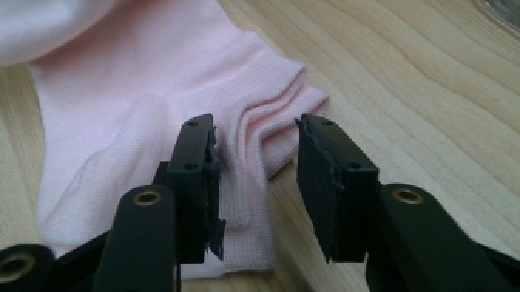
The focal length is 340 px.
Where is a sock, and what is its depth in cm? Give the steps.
Pixel: (141, 57)
Edge pixels: (40, 105), (324, 105)
Apparent size = 324 - 40 = 284 px
Physical size: about 9.7 cm
Depth = focal length * physical size / apparent size = 340 * 9.7 / 284 = 11.6 cm
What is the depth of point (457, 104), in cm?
12.0
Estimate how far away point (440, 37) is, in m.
0.134
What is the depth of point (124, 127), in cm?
10.3
